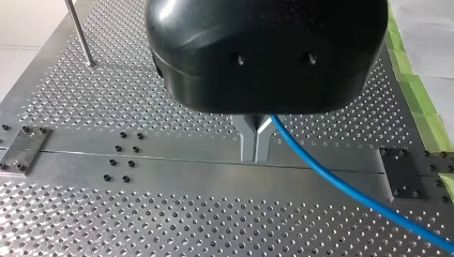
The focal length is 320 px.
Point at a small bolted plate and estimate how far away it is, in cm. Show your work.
Position in the image: (16, 163)
Opposite edges: (9, 175), (36, 126)
Span in the image = √((36 - 9)² + (175 - 126)²) = 56 px
Actual span ≈ 9.9 cm
Depth = focal length × actual span / span in the image = 320 × 9.9 / 56 = 56.6 cm
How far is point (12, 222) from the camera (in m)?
0.467
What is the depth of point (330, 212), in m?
0.487
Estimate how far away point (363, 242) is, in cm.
45.8
